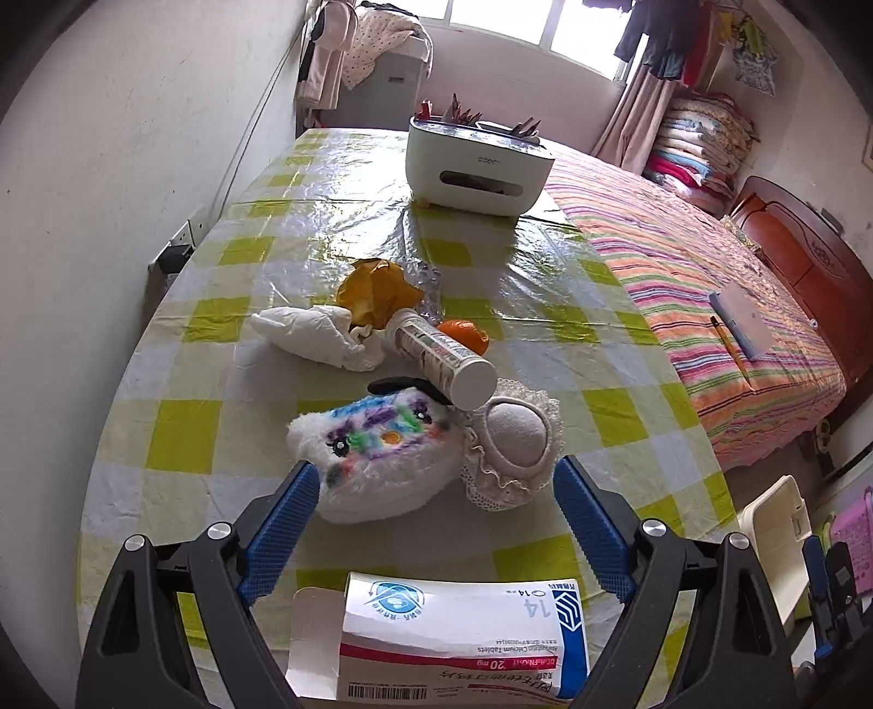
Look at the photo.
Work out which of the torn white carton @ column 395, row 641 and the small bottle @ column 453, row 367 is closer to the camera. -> The torn white carton, by the look of it.
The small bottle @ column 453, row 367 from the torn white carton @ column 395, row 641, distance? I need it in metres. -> roughly 0.132 metres
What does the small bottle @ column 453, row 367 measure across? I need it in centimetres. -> 2.6 centimetres or so.
